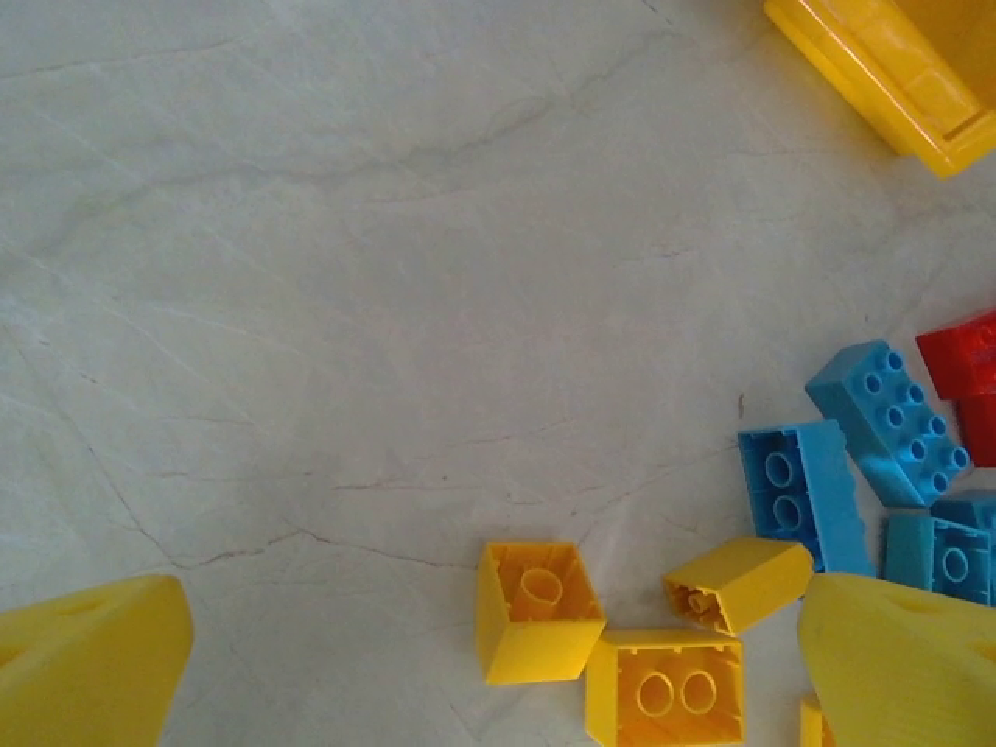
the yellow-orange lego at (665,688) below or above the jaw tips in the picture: below
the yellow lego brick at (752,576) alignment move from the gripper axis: right 3.3 inches, down 2.9 inches
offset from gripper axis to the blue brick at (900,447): right 6.4 inches, down 2.3 inches
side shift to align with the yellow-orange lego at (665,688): right 2.2 inches
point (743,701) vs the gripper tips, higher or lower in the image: lower
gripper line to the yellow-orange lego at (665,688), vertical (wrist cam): down 4.0 inches
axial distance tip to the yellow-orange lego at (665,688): 2.4 inches
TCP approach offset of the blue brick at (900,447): 5.3 inches
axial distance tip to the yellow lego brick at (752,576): 3.2 inches
